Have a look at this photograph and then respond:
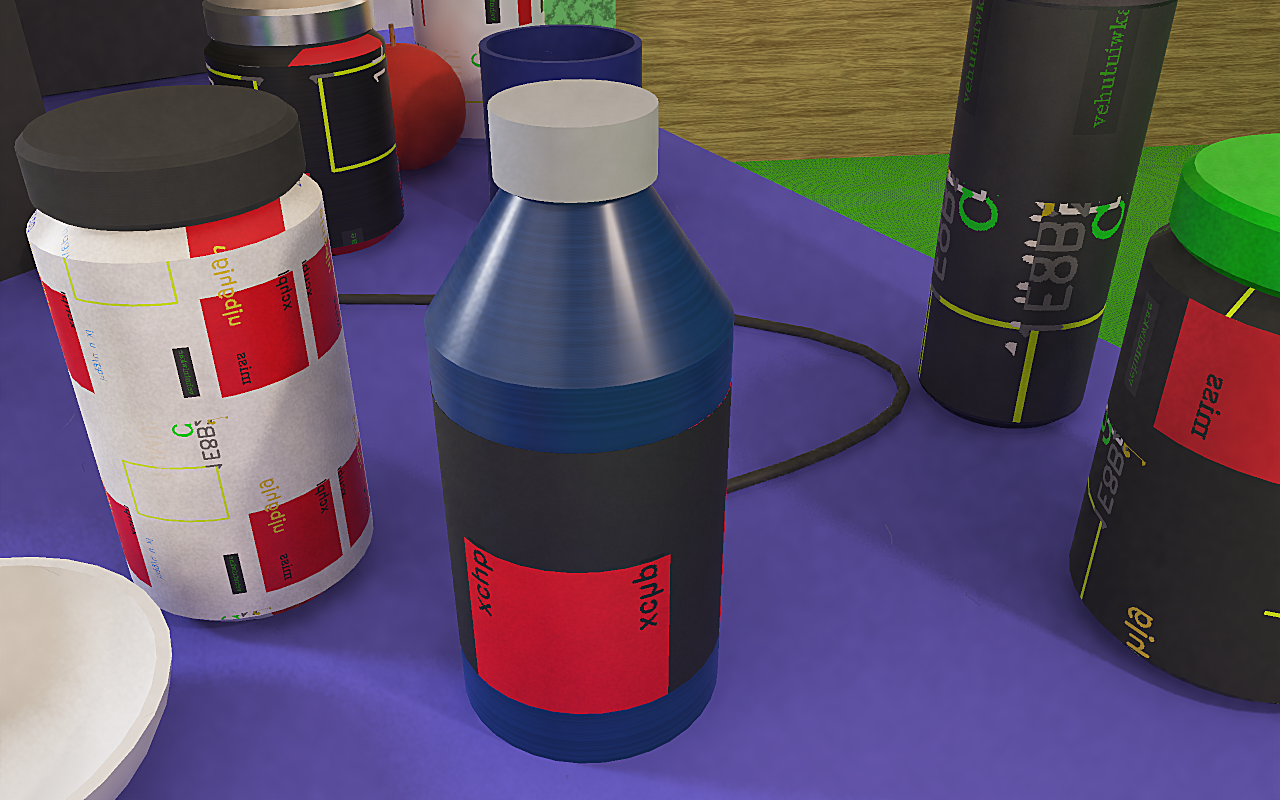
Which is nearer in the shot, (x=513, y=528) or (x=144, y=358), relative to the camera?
(x=513, y=528)

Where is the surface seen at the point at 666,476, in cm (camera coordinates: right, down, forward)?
(0.5, 1.4, 20.6)

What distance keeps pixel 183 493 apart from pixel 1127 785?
0.21m

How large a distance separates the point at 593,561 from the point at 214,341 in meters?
0.09

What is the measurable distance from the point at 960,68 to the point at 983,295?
299.3cm

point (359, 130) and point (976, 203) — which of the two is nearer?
point (976, 203)

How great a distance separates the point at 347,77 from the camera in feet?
1.43

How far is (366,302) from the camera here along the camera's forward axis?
428 mm

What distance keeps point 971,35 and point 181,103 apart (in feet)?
0.69

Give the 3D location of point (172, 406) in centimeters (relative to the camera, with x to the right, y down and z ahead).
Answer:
(-10.0, 0.1, 23.7)

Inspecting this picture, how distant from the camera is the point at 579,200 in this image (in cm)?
18.9

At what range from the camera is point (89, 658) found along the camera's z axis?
25.0 cm

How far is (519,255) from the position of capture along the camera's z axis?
0.19m

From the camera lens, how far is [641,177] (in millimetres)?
193

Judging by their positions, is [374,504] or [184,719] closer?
[184,719]

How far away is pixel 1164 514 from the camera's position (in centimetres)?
24.1

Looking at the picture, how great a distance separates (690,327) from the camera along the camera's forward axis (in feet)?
0.65
